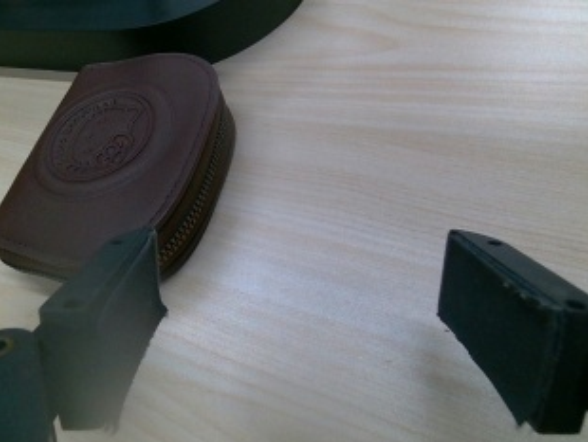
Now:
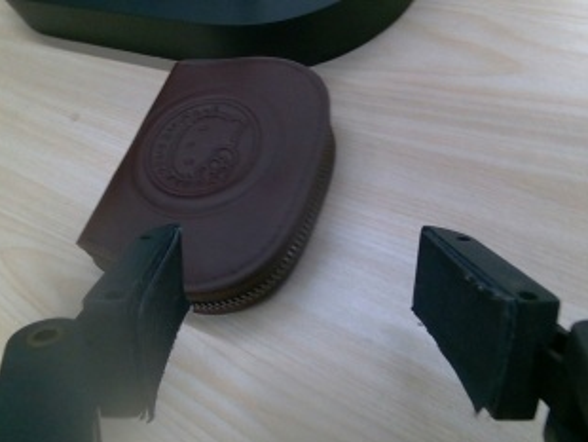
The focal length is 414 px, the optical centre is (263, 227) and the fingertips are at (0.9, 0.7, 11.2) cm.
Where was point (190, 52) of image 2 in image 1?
[97, 58]
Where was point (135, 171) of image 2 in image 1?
[37, 166]
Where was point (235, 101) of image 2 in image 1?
[132, 93]
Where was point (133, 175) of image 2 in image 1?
[35, 169]
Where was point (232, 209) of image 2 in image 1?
[125, 187]
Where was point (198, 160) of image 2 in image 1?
[96, 148]
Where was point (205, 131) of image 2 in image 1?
[104, 123]
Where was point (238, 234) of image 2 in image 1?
[130, 208]
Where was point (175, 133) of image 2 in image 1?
[75, 128]
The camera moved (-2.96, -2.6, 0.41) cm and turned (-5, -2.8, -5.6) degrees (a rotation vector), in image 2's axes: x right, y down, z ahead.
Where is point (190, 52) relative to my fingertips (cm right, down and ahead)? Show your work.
Same point in image 1: (97, 58)
Lens distortion: small
Without the rotation = (97, 58) rotated by (5, 2.8, 5.6) degrees = (133, 3)
Shift in x = 133 − 190 = -57 px
Pixels from centre = 133 − 263 = -130 px
Depth = (focal length × move right − pixels from centre × move ahead) ÷ shift = (414 × (-2.96) − (-130) × 0.41) ÷ (-57) = (-1225.44 − (-53.3)) ÷ (-57) = -1172.14 ÷ (-57) = 20.6 cm
Right of the camera = (x − centre x) × depth ÷ focal length = (190 − 263) × 20.6 ÷ 414 = -3.6 cm
Down from the camera = (y − centre y) × depth ÷ focal length = (52 − 227) × 20.6 ÷ 414 = -8.7 cm
Offset = (right, down, depth) − fingertips = (-3.6, -8.7, 20.6) − (0.9, 0.7, 11.2) = (-4.5, -9.4, 9.4) cm
Is that point where the fingertips would close? no
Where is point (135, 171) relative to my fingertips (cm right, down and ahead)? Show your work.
Same point in image 1: (37, 166)
Lens distortion: small
Without the rotation = (37, 166) rotated by (5, 2.8, 5.6) degrees = (67, 110)
Shift in x = 67 − 135 = -68 px
Pixels from centre = 67 − 263 = -196 px
Depth = (focal length × move right − pixels from centre × move ahead) ÷ shift = (414 × (-2.96) − (-196) × 0.41) ÷ (-68) = (-1225.44 − (-80.36)) ÷ (-68) = -1145.08 ÷ (-68) = 16.8 cm
Right of the camera = (x − centre x) × depth ÷ focal length = (135 − 263) × 16.8 ÷ 414 = -5.2 cm
Down from the camera = (y − centre y) × depth ÷ focal length = (171 − 227) × 16.8 ÷ 414 = -2.3 cm
Offset = (right, down, depth) − fingertips = (-5.2, -2.3, 16.8) − (0.9, 0.7, 11.2) = (-6.1, -3.0, 5.6) cm
Is that point where the fingertips would close? no
